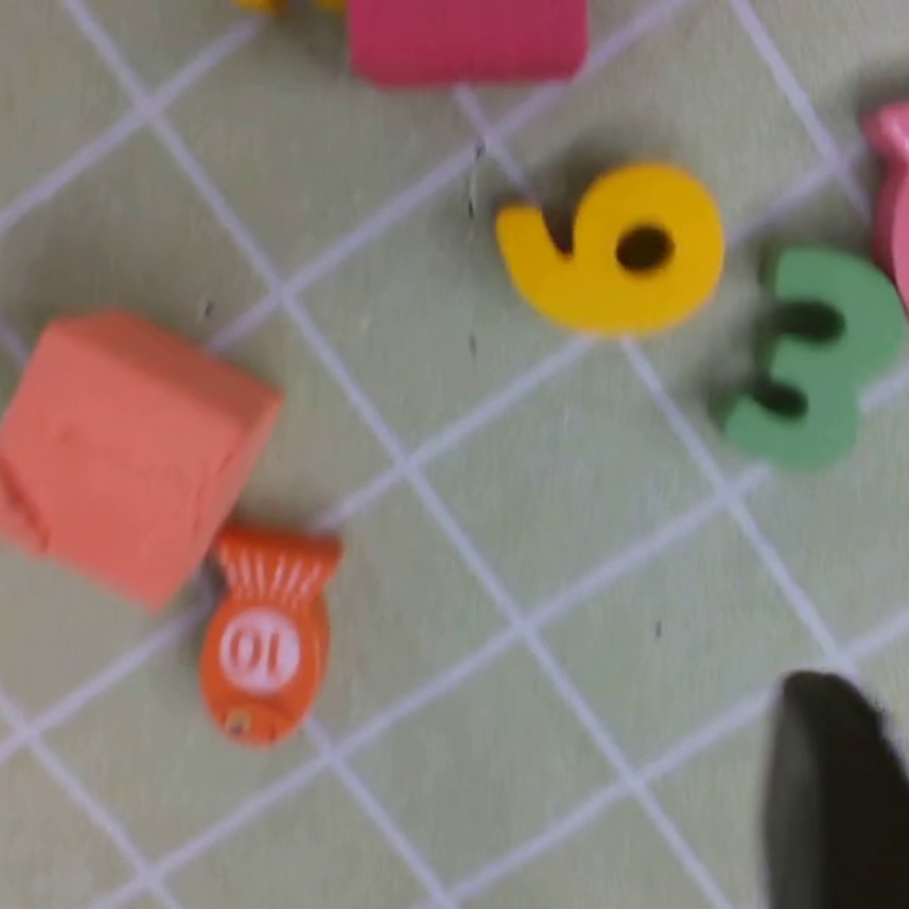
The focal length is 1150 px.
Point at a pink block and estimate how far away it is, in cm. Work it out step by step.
Location: (466, 38)
Endpoints: (351, 42), (586, 42)
Size in pixels = 586 - 351 = 235 px
Real size: about 3.5 cm
Depth = focal length * real size / size in pixels = 1150 * 3.5 / 235 = 17.1 cm
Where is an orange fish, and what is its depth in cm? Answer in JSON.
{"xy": [264, 635], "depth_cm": 21.7}
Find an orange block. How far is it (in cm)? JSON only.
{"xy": [124, 455], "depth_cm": 18.6}
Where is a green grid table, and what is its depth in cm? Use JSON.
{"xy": [442, 756], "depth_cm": 23.4}
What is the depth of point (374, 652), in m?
0.230
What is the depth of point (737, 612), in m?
0.226
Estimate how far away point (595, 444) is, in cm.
22.0
